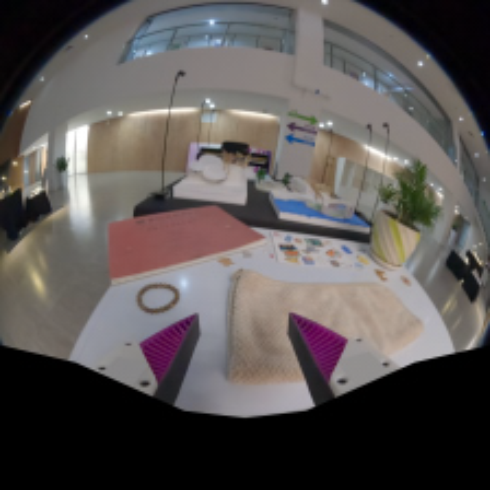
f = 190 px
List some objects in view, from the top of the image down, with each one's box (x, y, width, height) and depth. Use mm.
- black microphone stand: [151, 70, 35, 129]; 777 mm
- potted green plant: [256, 168, 11, 16]; 1195 mm
- red book: [109, 206, 158, 78]; 417 mm
- sticker sheet: [271, 232, 101, 37]; 493 mm
- beige cloth: [228, 269, 196, 116]; 270 mm

